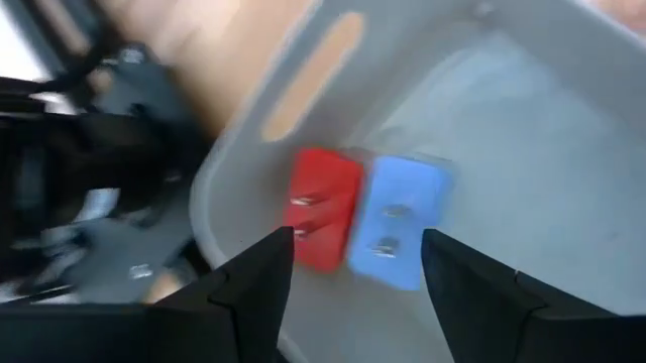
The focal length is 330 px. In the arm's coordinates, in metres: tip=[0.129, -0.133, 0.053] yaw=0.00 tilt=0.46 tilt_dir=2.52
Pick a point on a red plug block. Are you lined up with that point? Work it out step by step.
Red plug block: pixel (326, 174)
Where the gripper would land: (394, 209)
Offset right in the image ≈ -0.020 m
Offset up in the image ≈ 0.021 m
Image right, in the arm's axes = (cos(yaw), sin(yaw)) = (cos(0.00), sin(0.00)) = (1.000, 0.000)
Image up, in the arm's axes = (-sin(yaw), cos(yaw)) = (0.000, 1.000)
Move = offset right * image right + offset up * image up = -0.020 * (1.000, 0.000) + 0.021 * (0.000, 1.000) = (-0.020, 0.021) m
Target = tip + move = (0.129, -0.133) + (-0.020, 0.021) = (0.109, -0.112) m
Distance to move = sqrt((-0.020)^2 + 0.021^2) = 0.029 m
Lined up (within 0.02 m)? 0.029 >= 0.02, so no
